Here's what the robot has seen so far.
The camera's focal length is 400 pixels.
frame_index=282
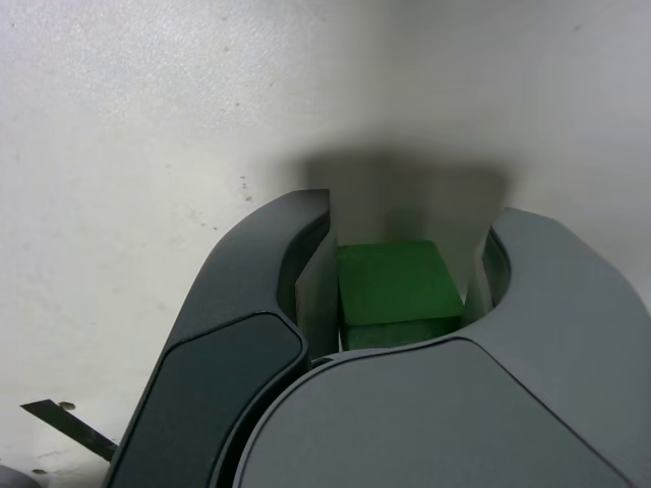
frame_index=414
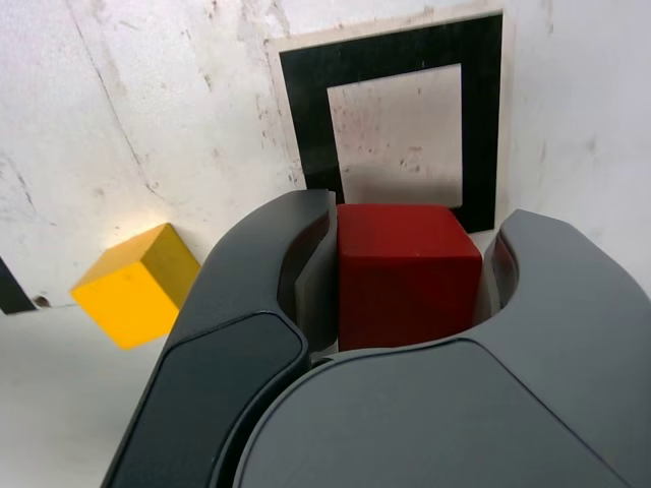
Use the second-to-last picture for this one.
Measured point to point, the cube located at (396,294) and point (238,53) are 3.4 inches apart.
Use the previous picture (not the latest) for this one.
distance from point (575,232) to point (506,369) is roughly 5.3 inches
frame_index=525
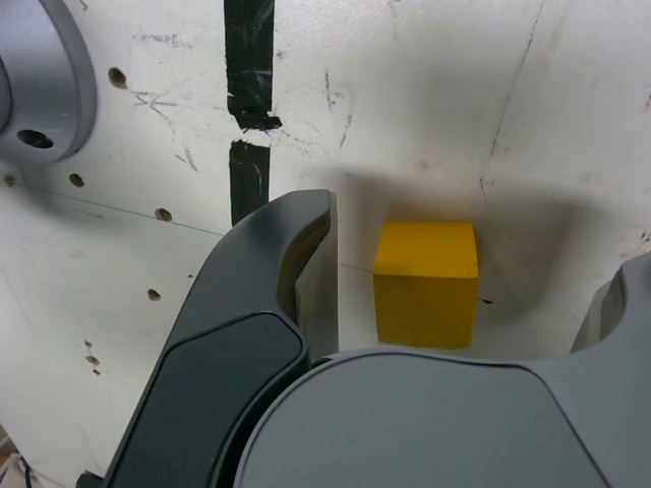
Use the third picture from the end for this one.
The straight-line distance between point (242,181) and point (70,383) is 6.5 inches.
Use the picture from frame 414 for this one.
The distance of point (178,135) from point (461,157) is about 5.5 inches.
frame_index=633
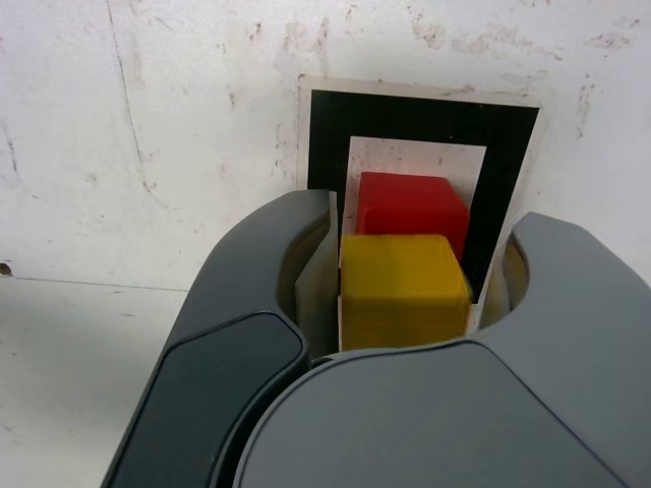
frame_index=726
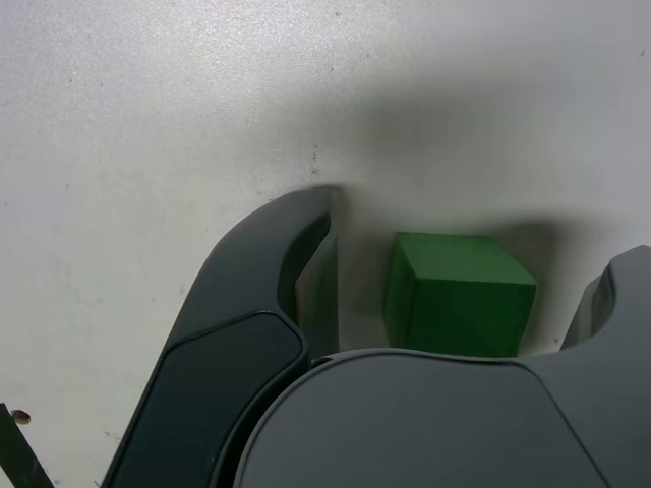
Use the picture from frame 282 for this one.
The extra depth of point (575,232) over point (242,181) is 1.0 inches.
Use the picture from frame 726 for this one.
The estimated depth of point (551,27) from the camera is 5.0 inches.
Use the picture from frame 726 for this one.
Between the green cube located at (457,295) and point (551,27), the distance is 3.6 inches.
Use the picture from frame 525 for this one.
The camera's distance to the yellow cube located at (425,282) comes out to 5.9 inches.
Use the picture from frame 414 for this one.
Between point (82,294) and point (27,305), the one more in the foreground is point (82,294).
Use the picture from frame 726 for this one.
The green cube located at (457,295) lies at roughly 4.8 inches from the camera.
